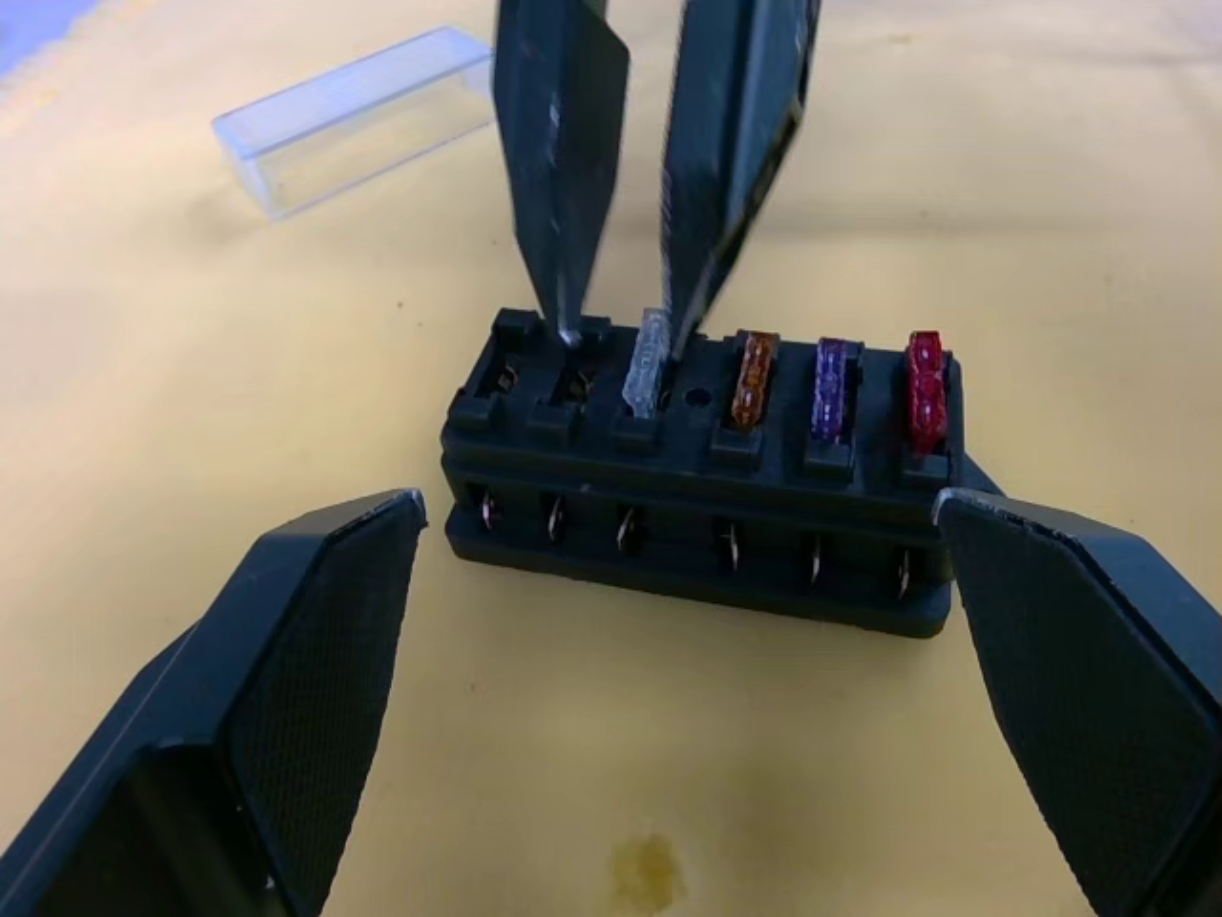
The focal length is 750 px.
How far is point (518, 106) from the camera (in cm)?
11.8
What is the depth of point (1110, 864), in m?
0.067
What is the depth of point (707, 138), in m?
0.106
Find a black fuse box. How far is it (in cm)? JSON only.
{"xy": [684, 505], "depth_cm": 12.8}
